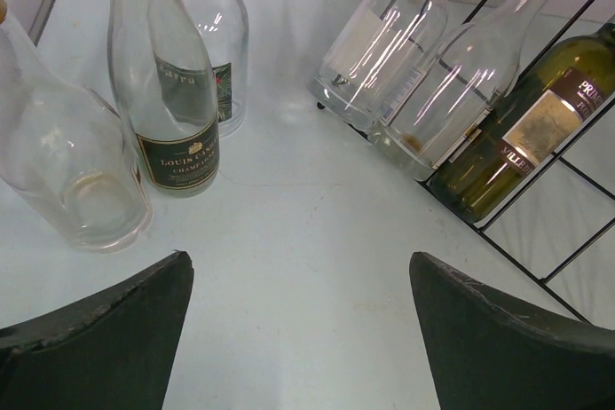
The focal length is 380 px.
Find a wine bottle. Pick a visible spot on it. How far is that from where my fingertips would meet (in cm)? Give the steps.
Where the fingertips would meet: pixel (297, 259), depth ~ 14.9 cm
Wine bottle: pixel (568, 84), depth ~ 35.3 cm
Forward = object depth - fingertip depth = 35.3 - 14.9 = 20.4 cm
Right of the fingertips ~ 25.1 cm
Down from the fingertips ~ -13.9 cm
Distance = sqrt(forward**2 + right**2 + down**2) = sqrt(20.4**2 + 25.1**2 + (-13.9)**2) = 35.2 cm
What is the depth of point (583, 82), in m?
0.35
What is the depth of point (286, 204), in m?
0.43
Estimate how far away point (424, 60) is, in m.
0.41
